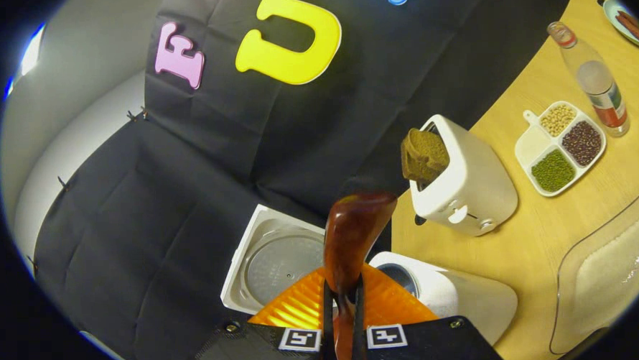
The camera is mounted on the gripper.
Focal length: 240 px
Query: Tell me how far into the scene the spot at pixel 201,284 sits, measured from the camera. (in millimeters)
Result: 799 mm
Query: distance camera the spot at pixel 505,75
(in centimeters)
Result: 45.0 cm
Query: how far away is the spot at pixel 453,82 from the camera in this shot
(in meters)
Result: 0.542 m
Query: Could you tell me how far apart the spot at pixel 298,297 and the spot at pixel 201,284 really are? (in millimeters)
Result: 964 mm
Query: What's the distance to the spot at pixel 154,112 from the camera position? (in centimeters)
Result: 96.9 cm
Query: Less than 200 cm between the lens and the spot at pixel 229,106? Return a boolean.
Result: true
